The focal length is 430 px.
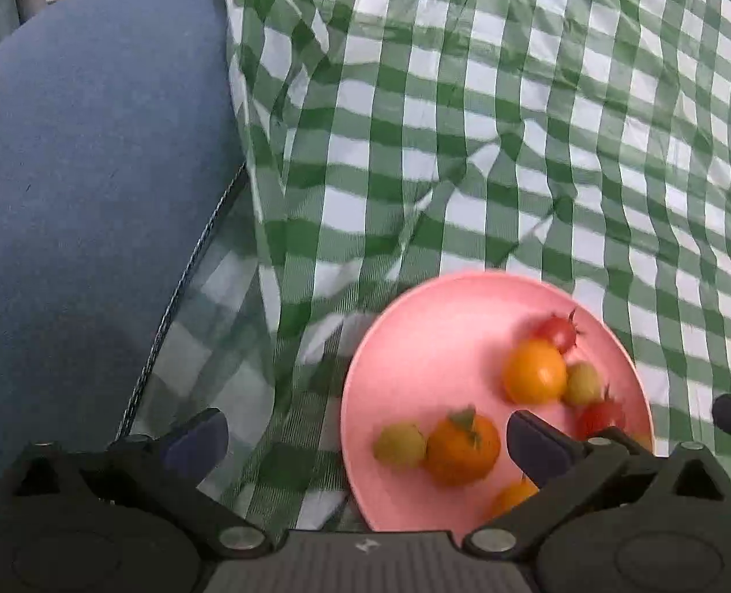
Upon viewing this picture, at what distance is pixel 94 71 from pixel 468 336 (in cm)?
25.5

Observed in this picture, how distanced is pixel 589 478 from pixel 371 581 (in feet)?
0.168

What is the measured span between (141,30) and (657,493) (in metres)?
0.277

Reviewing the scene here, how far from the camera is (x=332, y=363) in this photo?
0.233 metres

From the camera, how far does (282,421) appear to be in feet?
0.686

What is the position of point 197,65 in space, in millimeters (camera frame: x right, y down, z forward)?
(-90, -125, 194)

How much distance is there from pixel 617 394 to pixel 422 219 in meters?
0.183

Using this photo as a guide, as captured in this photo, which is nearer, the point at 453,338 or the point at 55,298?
the point at 55,298

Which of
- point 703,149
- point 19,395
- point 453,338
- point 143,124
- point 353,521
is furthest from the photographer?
point 703,149

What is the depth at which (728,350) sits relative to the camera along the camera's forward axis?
0.944ft

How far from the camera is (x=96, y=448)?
15.4 cm

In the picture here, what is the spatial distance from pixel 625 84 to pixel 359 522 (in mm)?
475

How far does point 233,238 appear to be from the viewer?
0.846ft

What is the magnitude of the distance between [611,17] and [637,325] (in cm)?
33.0

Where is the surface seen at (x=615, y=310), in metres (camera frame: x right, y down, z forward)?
(0.199, 0.010, 0.301)

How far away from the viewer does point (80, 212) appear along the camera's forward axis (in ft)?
0.458

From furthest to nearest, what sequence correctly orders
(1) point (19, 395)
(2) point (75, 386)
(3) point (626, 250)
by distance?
(3) point (626, 250) > (2) point (75, 386) > (1) point (19, 395)

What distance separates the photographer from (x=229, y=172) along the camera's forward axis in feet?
0.817

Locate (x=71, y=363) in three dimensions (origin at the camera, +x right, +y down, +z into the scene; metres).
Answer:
(-0.115, 0.025, 0.137)

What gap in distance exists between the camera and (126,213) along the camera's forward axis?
0.163 metres

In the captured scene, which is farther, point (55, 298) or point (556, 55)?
point (556, 55)

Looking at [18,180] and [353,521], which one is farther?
[353,521]

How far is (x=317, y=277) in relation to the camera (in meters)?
0.272
